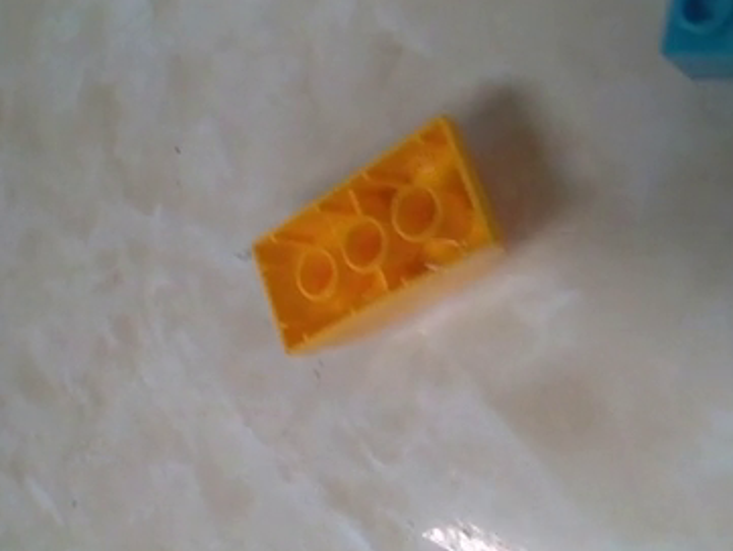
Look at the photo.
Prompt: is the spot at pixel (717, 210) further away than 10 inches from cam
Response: No

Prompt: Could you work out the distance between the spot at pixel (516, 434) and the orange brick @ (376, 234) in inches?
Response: ~2.3 inches

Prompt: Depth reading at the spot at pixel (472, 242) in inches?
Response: 6.8 inches or so.

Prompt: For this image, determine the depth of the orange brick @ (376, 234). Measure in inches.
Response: That's 7.5 inches.

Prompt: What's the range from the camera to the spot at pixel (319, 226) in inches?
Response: Depth: 7.9 inches.

